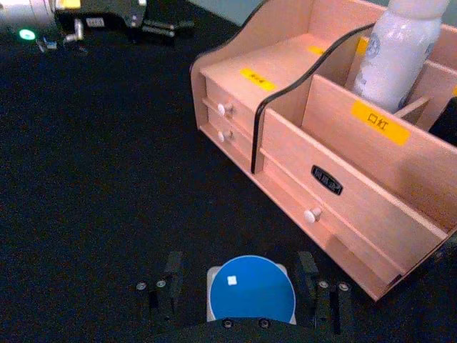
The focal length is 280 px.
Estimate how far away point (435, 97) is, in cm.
23.7
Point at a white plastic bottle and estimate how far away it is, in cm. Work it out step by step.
Position in the image: (405, 35)
Edge pixels: (372, 32), (426, 59)
Apparent size = √((426 - 372)² + (59 - 32)²) = 60 px
True size ≈ 4.4 cm
Distance = focal length × true size / apparent size = 280 × 4.4 / 60 = 20.5 cm
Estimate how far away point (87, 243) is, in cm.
26.3
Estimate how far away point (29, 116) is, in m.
0.393
